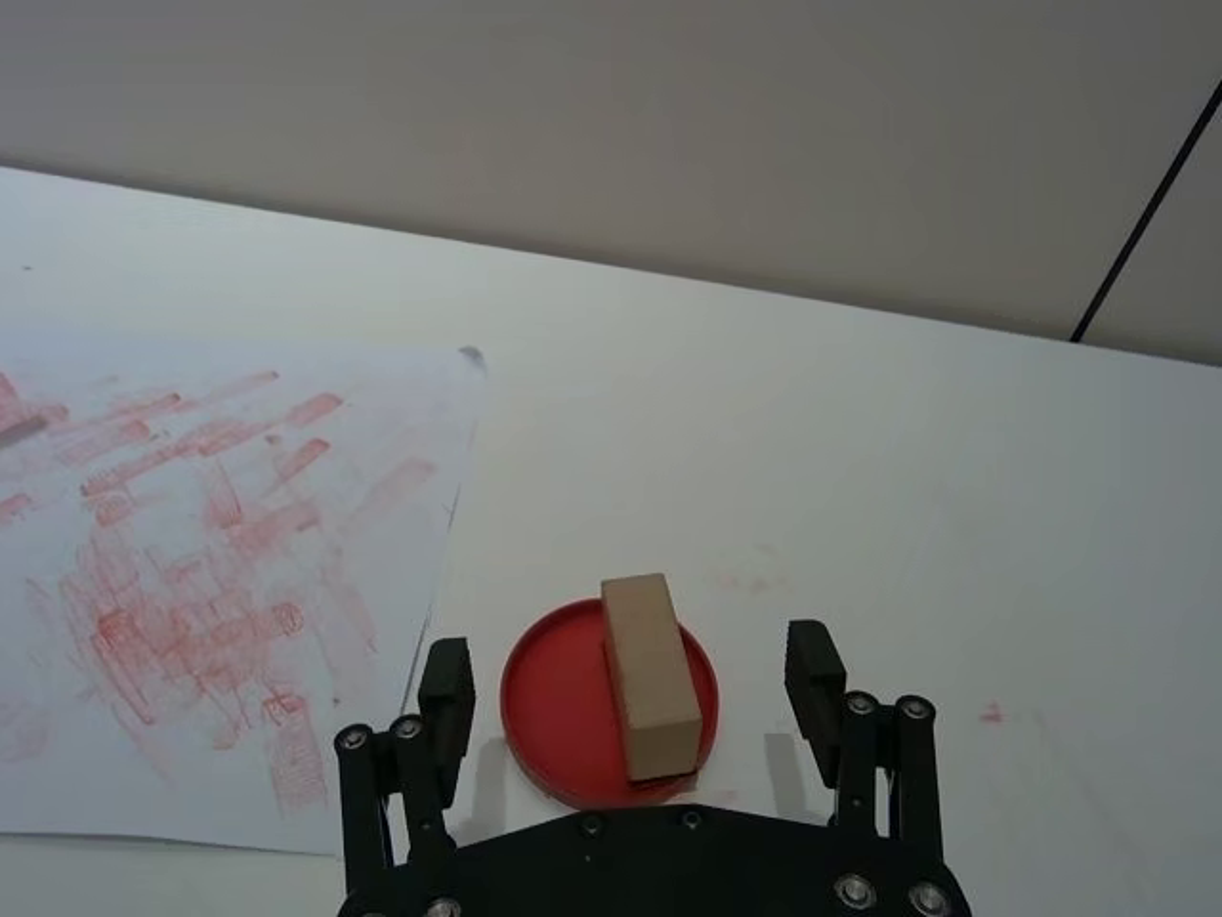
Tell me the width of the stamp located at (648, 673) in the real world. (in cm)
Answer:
2.0 cm
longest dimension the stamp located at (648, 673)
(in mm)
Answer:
55 mm
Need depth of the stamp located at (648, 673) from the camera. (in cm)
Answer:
19.5 cm
